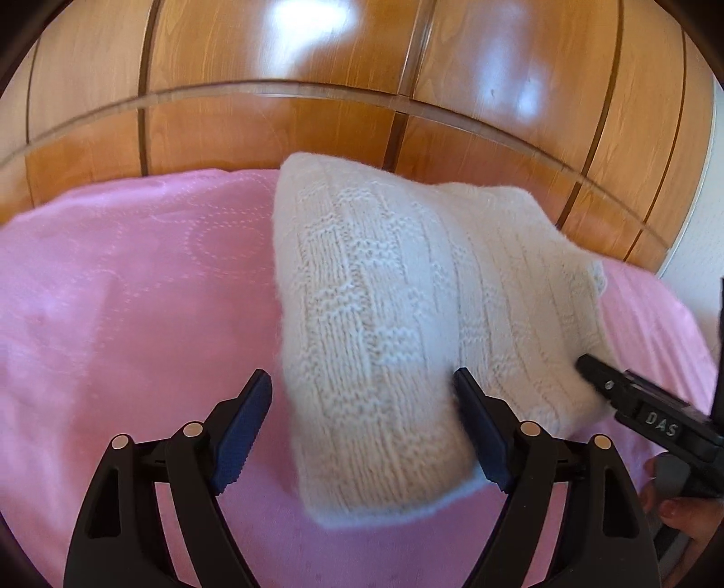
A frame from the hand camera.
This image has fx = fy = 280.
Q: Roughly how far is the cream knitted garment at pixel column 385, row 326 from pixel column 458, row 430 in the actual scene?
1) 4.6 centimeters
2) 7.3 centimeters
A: 1
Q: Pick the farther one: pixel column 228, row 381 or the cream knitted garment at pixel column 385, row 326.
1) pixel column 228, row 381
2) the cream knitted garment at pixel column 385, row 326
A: 1
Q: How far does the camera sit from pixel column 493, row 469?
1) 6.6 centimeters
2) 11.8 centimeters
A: 1
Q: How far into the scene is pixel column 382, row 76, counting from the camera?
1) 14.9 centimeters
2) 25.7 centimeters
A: 2
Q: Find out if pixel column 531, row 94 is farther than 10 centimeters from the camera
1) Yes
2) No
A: 1
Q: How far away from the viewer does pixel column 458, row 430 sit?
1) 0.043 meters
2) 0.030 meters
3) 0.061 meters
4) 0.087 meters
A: 4
